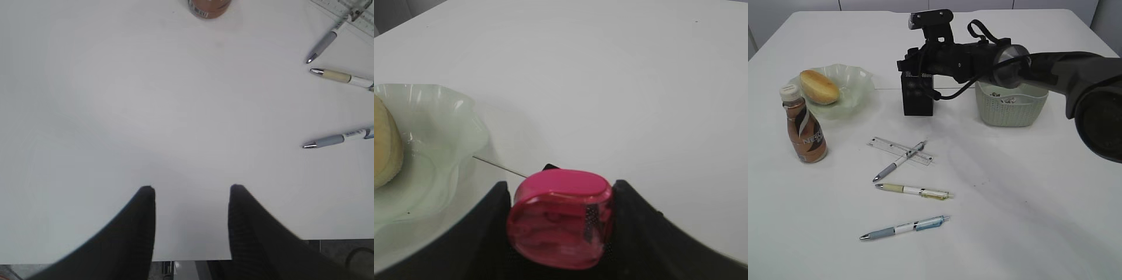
I'd like the distance from the camera to the pink pencil sharpener seen at [560, 221]. I need it in cm. Around 10.1cm.
Does the camera see the spot at [695, 118] at a greater distance than the spot at [545, 92]? Reply YES or NO. NO.
is the plate seen at [439, 174] closer than 19cm to the camera
Reply YES or NO. NO.
Could you estimate how far the spot at [467, 193] is from the camera? I need it in cm. Somewhere near 30.1cm.
Tell me the distance between the camera and the spot at [722, 84]. I need it in cm. Depth: 40.7cm.
Need depth of the spot at [441, 84] from the camera. I need it in cm. I'd estimate 45.1cm.
how far away is the spot at [728, 71] from the camera in this shot
I need it in cm. About 42.8cm from the camera.
